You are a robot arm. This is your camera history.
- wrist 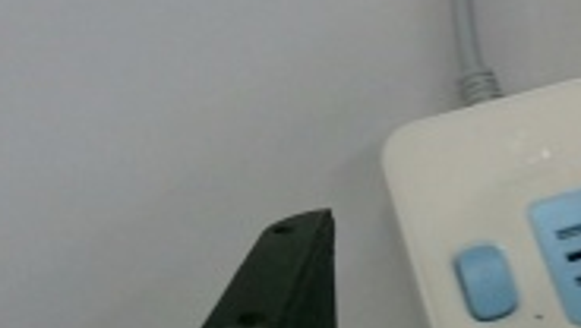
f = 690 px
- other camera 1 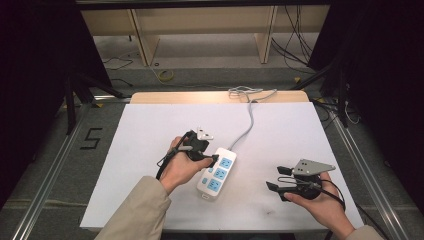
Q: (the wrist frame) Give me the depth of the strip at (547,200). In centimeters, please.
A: 16.8
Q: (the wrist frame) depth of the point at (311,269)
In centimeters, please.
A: 8.9
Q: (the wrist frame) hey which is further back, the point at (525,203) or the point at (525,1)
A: point at (525,1)
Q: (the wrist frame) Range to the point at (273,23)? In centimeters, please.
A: 25.1
